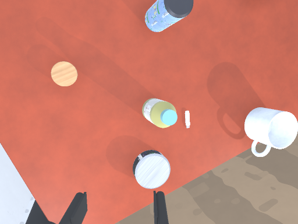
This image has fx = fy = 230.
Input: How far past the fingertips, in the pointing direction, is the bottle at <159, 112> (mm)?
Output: 291 mm
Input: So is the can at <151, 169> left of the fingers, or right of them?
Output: right
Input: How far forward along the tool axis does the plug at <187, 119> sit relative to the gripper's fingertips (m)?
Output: 0.399 m
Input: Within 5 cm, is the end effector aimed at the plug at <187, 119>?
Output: no
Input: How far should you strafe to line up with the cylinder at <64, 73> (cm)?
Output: 14.5 cm to the left
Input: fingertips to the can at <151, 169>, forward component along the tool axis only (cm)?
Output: 34.6 cm
